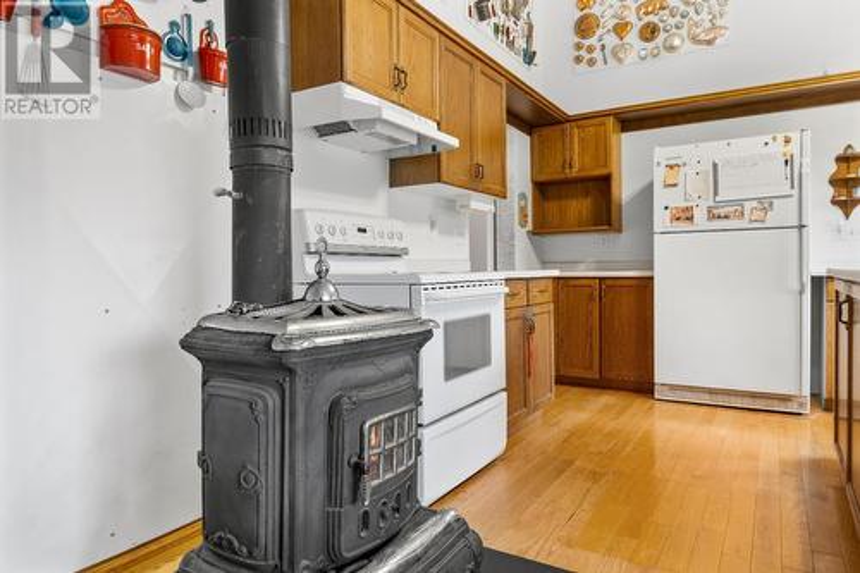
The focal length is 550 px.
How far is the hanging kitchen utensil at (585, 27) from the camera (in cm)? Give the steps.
Endpoints: (587, 12), (587, 39)
True span ≈ 23.7 cm
Span in the image = 39 - 12 = 27 px
Depth = focal length · true span / span in the image = 550 · 23.7 / 27 = 482.8 cm
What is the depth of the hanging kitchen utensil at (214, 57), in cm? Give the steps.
Endpoints: (212, 21), (212, 85)
True span ≈ 22.8 cm
Span in the image = 85 - 21 = 64 px
Depth = focal length · true span / span in the image = 550 · 22.8 / 64 = 195.9 cm
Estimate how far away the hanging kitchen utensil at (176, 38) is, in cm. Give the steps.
Endpoints: (175, 20), (178, 62)
True span ≈ 14.4 cm
Span in the image = √((178 - 175)² + (62 - 20)²) = 42 px
Depth = focal length · true span / span in the image = 550 · 14.4 / 42 = 188.6 cm
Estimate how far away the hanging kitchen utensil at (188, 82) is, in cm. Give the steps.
Endpoints: (184, 14), (202, 107)
True span ≈ 33.1 cm
Span in the image = √((202 - 184)² + (107 - 14)²) = 95 px
Depth = focal length · true span / span in the image = 550 · 33.1 / 95 = 191.6 cm
